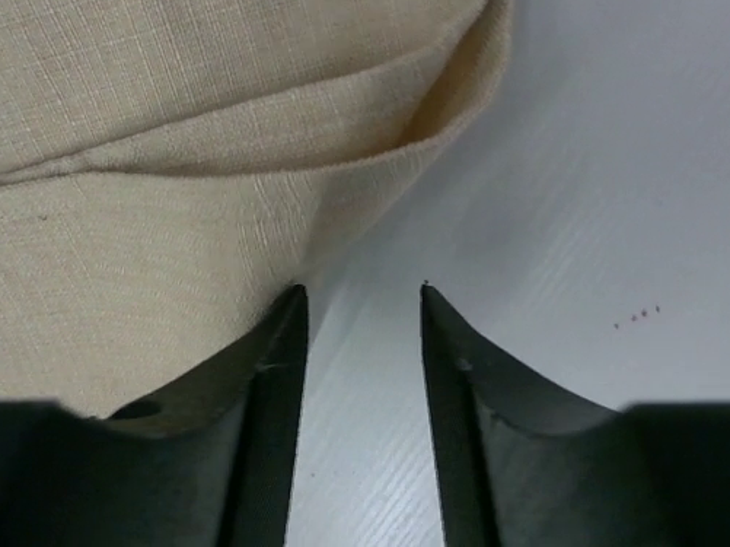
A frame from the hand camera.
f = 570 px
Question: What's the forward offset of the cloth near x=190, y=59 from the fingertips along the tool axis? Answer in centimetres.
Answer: Approximately 3.0 centimetres.

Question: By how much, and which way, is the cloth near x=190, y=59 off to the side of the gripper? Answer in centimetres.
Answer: Just about 3.9 centimetres left.

